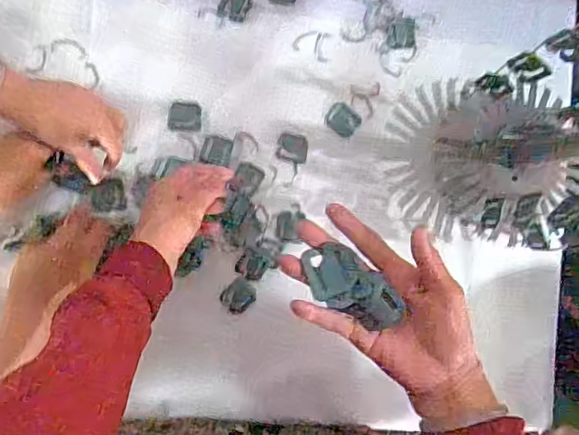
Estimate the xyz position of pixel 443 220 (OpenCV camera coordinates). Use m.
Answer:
(0.199, 0.004, 0.698)

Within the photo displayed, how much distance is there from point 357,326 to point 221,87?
37.3 cm

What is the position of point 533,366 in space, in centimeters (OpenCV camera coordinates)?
(33.1, 20.2, 73.5)

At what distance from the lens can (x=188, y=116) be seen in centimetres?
65.6

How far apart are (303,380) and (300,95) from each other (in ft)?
1.137

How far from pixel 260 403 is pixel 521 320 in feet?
1.197

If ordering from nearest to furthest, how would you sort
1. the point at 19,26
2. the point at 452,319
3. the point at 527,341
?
the point at 452,319 → the point at 19,26 → the point at 527,341

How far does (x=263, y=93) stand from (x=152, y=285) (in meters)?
0.322

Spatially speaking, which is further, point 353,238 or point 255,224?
point 255,224

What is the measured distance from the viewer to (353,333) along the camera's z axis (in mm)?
407

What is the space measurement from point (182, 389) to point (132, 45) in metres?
0.413

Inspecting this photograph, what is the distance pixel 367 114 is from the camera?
2.267 ft

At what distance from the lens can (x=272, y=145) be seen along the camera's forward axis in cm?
66.8

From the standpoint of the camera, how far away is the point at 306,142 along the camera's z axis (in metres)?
0.675

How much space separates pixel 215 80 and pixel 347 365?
376mm

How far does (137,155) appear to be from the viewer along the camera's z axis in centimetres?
64.0

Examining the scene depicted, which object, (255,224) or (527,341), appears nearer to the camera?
(255,224)

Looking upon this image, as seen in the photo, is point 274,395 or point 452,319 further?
point 274,395

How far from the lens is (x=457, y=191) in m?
0.670

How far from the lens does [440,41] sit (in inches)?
27.72

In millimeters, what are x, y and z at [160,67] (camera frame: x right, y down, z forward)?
(-156, -181, 654)

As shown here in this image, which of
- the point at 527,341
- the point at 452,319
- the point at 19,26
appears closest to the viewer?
the point at 452,319

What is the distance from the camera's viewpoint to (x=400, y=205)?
2.266 feet
